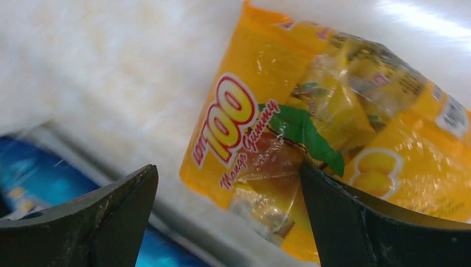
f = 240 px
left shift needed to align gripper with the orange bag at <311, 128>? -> nope
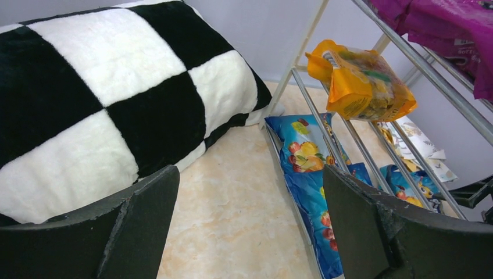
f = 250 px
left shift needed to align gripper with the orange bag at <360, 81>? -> nope
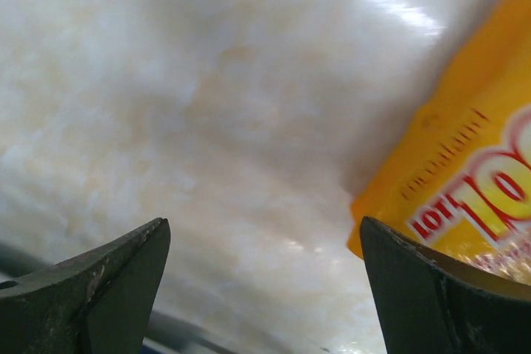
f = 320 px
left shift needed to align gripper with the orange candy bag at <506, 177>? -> nope
